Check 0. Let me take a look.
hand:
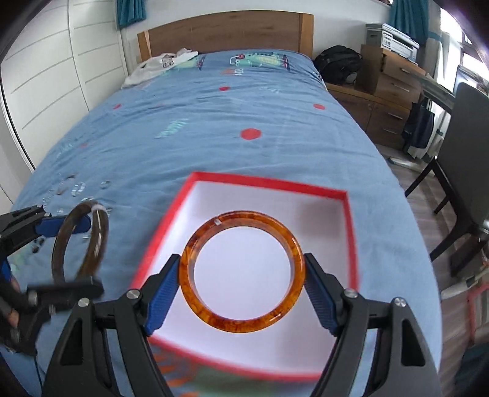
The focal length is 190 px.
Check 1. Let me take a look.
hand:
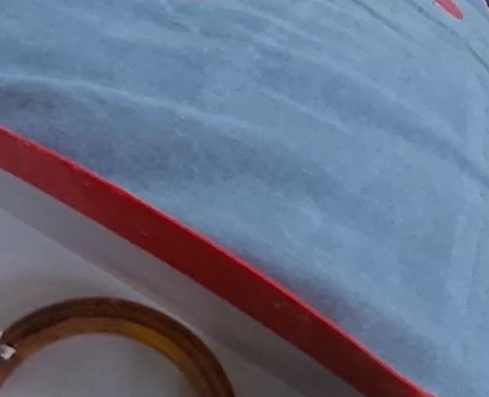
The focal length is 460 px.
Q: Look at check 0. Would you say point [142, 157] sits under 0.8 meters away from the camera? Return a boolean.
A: True
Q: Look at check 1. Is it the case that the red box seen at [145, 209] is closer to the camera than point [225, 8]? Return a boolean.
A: True
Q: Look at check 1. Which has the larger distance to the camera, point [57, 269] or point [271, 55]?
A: Point [271, 55]
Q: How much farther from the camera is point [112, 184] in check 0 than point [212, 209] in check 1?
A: 0.142 meters
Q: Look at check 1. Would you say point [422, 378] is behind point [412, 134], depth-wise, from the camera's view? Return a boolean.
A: False
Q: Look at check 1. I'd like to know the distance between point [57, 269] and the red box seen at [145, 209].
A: 0.040 meters
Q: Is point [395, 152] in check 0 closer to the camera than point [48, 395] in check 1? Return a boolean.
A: False
